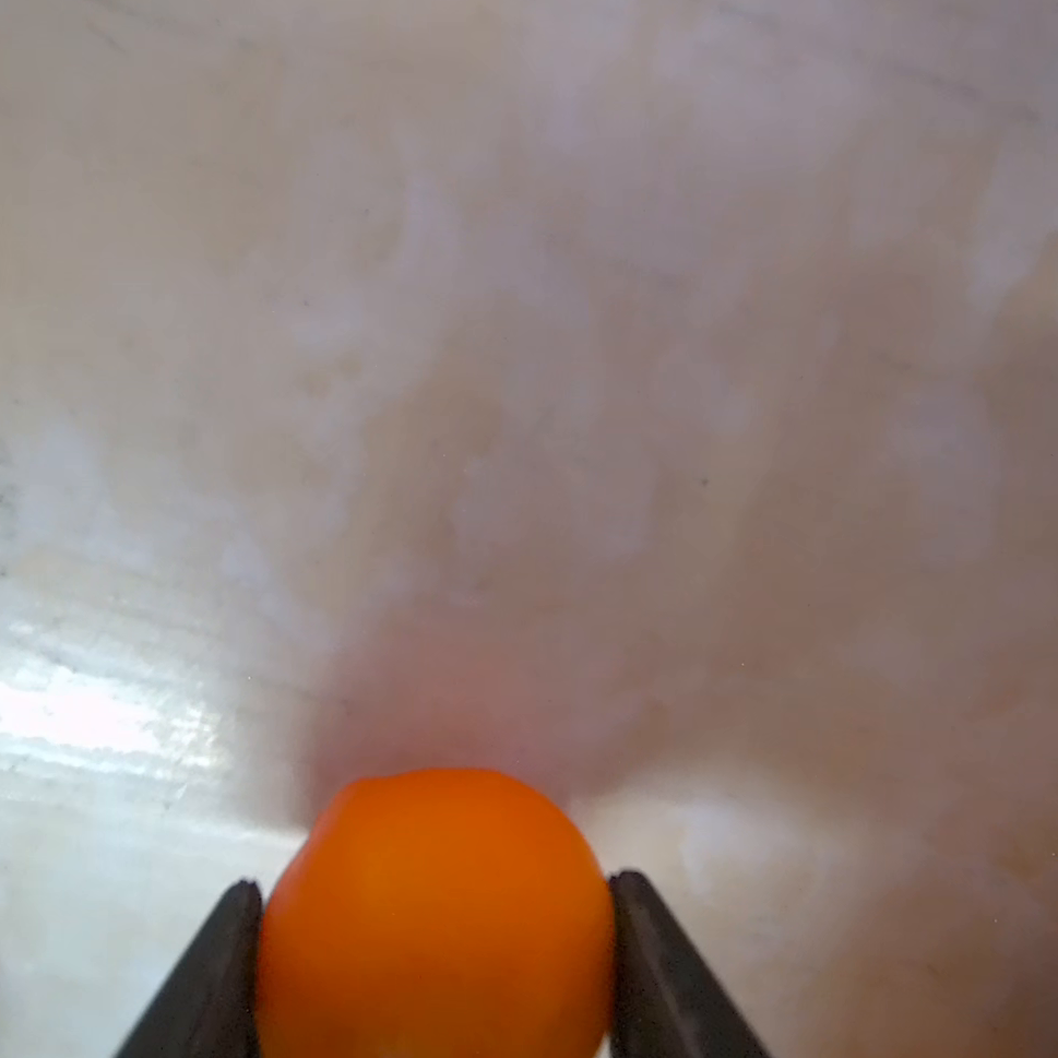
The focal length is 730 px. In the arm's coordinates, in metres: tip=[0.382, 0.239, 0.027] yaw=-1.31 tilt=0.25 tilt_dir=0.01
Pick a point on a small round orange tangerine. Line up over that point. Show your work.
Small round orange tangerine: pixel (434, 959)
Going straight down, the gripper lands at: (446, 927)
Gap right in the image ≈ -0.003 m
Gap up in the image ≈ 0.011 m, ignoring height (the point only appears below the landing spot because of the viewpoint)
Image right, in the arm's axes = (cos(yaw), sin(yaw)) = (cos(-1.31), sin(-1.31)) = (0.258, -0.966)
Image up, in the arm's axes = (-sin(yaw), cos(yaw)) = (0.966, 0.258)
Move = gap right × image right + gap up × image up = -0.003 × (0.258, -0.966) + 0.011 × (0.966, 0.258) = (0.010, 0.006) m
Target = tip + move = (0.382, 0.239) + (0.010, 0.006) = (0.392, 0.245) m
Length of the move = √(0.010² + 0.006²) = 0.012 m
Lined up already (within 0.02 m)? 0.012 < 0.02, so yes
